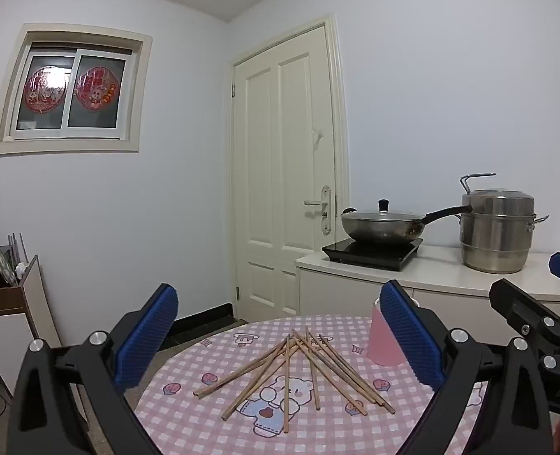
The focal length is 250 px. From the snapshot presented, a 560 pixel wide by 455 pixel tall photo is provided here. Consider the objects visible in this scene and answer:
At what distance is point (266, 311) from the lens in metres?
1.730

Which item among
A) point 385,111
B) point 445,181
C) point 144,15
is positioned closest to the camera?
point 445,181

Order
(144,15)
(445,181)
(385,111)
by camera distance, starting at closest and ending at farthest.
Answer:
1. (445,181)
2. (385,111)
3. (144,15)

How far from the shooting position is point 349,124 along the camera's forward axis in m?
1.165

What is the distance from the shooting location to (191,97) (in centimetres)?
158.9

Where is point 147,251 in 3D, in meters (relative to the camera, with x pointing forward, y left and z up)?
(1.477, 0.851, -0.166)

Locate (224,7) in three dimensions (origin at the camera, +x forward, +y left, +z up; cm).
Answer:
(147.9, 46.7, 181.0)

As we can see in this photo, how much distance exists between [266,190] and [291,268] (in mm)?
509

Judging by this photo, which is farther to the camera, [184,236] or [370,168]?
[184,236]

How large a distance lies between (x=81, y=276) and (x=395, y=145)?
72.14 inches

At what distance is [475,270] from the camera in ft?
1.944

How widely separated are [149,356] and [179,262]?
1.710m

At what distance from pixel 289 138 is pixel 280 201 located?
1.252ft

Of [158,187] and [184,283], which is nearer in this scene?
[158,187]

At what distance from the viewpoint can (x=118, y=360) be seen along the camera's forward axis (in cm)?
6.1

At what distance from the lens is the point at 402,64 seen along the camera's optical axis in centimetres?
91.6

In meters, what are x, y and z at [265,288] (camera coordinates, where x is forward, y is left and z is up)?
(1.708, 0.099, -0.416)

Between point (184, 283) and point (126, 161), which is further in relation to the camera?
point (184, 283)

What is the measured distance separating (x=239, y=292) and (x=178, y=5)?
2.388 m

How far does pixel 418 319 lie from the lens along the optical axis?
82 mm

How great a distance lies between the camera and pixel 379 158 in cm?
108.8

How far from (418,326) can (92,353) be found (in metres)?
0.113

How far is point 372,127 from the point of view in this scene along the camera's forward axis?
1085 millimetres
